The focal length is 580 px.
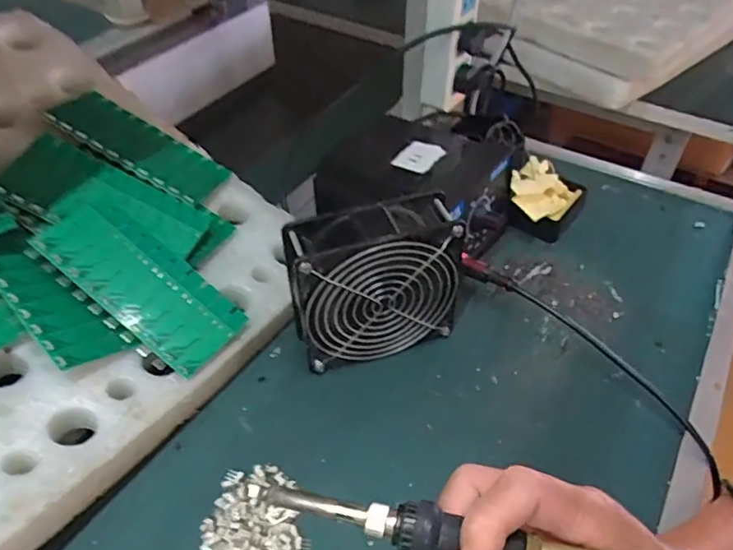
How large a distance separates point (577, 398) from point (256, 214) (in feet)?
0.990

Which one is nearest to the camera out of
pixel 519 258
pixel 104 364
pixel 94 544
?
pixel 94 544

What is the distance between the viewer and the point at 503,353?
45.9cm

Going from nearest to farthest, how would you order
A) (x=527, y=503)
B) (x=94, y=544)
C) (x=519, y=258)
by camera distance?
(x=527, y=503) → (x=94, y=544) → (x=519, y=258)

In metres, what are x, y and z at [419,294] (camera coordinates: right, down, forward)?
(0.039, 0.015, 0.417)

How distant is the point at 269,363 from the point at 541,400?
0.212 m

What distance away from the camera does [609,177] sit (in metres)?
0.625

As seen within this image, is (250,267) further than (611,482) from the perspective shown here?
Yes

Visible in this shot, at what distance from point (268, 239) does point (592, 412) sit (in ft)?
0.950

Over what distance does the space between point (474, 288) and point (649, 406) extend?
17.0 centimetres

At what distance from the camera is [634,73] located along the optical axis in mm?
689

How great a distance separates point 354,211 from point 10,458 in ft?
0.821

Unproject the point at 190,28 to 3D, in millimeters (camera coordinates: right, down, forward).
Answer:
(-200, -280, 691)

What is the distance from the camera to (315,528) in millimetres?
356

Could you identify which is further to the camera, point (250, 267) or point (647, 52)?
point (647, 52)

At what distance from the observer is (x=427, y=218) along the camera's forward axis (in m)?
0.410

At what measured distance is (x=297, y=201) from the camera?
54.1 centimetres

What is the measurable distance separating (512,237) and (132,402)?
0.360 m

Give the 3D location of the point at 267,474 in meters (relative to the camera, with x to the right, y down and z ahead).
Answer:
(-0.066, 0.133, 0.381)

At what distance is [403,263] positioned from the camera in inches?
15.44

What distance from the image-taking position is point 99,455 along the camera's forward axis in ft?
1.147

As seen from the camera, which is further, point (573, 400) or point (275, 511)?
point (573, 400)

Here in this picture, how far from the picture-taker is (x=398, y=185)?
47.9 centimetres
